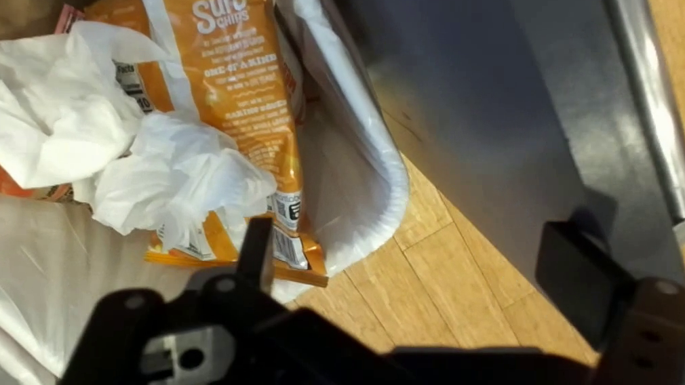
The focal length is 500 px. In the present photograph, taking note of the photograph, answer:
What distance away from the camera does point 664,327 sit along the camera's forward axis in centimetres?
9.8

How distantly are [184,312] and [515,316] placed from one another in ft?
4.363

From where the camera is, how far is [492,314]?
1.304 metres

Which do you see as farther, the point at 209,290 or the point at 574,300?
the point at 574,300

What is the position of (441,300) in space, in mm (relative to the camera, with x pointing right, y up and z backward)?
(244, -268, -1258)

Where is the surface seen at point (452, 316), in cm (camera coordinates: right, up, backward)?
(27.4, -31.2, -128.3)

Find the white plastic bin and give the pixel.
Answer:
(392, 187)

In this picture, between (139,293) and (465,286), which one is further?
(465,286)

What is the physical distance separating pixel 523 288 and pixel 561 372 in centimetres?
128.0

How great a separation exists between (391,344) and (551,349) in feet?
1.471

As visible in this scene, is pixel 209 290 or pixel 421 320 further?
pixel 421 320

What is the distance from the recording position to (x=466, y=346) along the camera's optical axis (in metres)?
1.331

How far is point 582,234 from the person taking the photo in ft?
0.490

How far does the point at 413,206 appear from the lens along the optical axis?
3.726ft

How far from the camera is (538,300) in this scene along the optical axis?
1.310 meters

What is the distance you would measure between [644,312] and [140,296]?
10.4 centimetres

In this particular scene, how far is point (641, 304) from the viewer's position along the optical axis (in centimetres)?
11.2

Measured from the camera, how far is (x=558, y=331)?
4.477 feet
